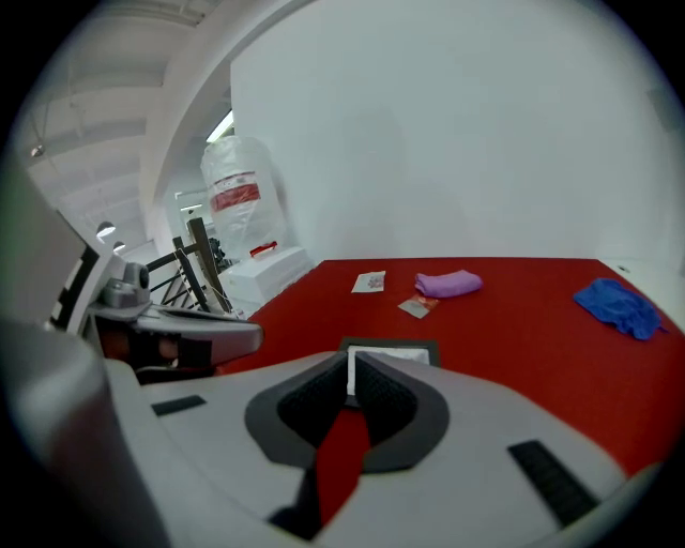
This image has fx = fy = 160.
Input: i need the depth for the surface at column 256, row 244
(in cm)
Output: 53.5cm
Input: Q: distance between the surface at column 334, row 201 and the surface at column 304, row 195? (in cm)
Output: 14.7cm
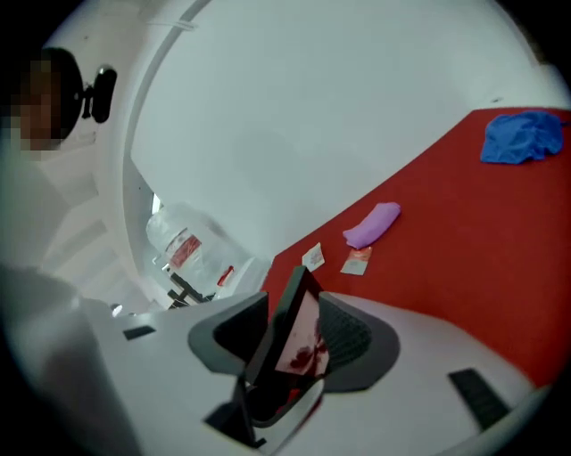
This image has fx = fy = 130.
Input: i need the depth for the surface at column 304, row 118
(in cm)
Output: 38.6cm
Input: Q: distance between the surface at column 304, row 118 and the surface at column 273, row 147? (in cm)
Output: 15.1cm
